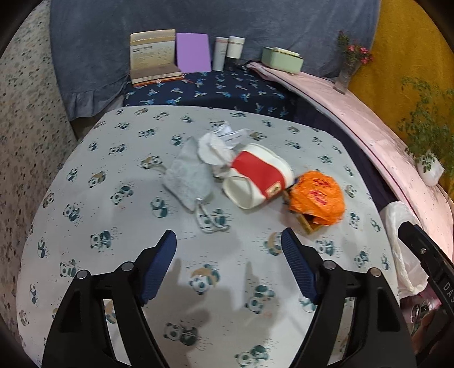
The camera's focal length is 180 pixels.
1. Does the paper cup at pixel 256,177 measure wider than 7 centimeters across?
A: No
B: Yes
B
2. Along the viewing direction, how far away is the paper cup at pixel 256,177?
A: 22 centimeters
B: 105 centimeters
C: 63 centimeters
D: 38 centimeters
A
